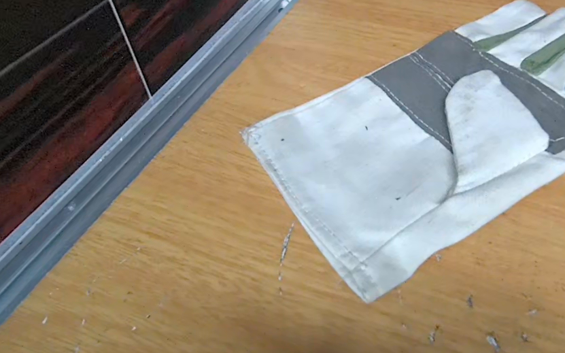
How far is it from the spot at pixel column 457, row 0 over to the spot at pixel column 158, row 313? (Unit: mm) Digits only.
299
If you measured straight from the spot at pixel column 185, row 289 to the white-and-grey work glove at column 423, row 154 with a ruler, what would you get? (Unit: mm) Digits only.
135
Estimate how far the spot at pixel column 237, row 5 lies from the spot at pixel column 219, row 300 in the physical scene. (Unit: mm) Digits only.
291
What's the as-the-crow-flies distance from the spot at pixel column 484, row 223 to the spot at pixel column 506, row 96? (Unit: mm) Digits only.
81
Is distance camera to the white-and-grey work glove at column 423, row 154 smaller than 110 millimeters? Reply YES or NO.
NO
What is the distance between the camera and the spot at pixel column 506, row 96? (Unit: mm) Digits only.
246
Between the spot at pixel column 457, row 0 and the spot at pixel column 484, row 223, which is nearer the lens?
spot at pixel column 484, row 223
